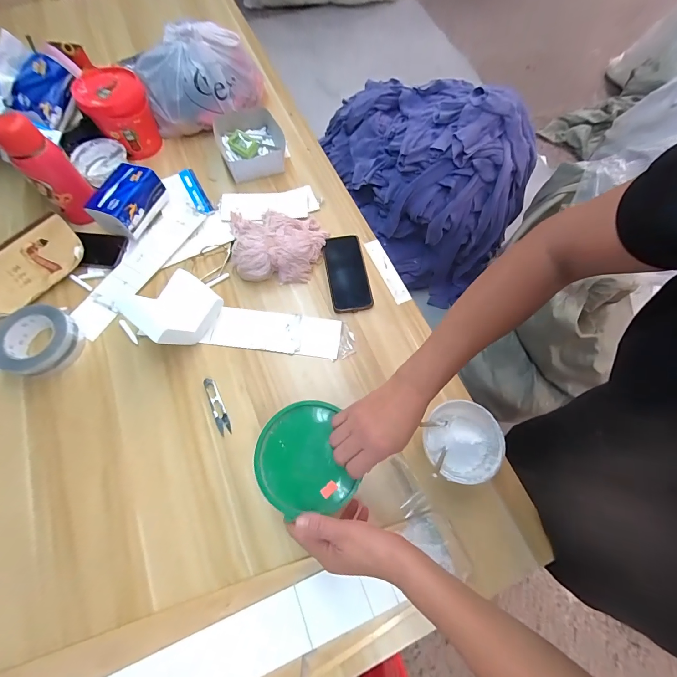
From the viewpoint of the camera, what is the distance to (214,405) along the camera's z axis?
570mm

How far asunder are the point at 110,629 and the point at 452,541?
0.49m

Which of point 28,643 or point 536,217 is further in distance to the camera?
point 536,217

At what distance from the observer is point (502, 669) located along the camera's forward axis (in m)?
0.28

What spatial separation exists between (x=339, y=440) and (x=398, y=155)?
109.9 centimetres

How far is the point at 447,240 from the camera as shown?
1270 millimetres

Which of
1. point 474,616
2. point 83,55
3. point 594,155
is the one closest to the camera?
point 474,616

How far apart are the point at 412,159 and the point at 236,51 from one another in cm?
60.6

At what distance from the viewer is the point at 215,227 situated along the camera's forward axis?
70.9cm

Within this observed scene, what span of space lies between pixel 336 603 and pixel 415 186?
1.18m

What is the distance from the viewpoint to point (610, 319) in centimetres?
96.8

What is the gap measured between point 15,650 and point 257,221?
0.76 meters

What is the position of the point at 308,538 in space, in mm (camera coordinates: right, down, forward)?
(-34, 225, 373)

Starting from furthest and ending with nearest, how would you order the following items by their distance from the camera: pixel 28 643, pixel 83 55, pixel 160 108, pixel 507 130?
pixel 507 130 → pixel 83 55 → pixel 160 108 → pixel 28 643

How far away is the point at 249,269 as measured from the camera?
2.036 feet

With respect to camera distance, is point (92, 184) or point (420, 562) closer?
point (420, 562)

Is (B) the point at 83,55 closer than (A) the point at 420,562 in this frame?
No

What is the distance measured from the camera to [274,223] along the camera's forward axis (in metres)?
0.66

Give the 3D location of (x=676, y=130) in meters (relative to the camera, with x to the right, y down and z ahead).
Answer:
(1.509, -0.927, 1.479)

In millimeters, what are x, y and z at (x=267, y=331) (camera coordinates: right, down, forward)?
(-132, -13, 618)

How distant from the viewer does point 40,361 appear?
558mm

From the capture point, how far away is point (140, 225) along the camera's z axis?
0.68 m

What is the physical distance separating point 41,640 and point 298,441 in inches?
16.89
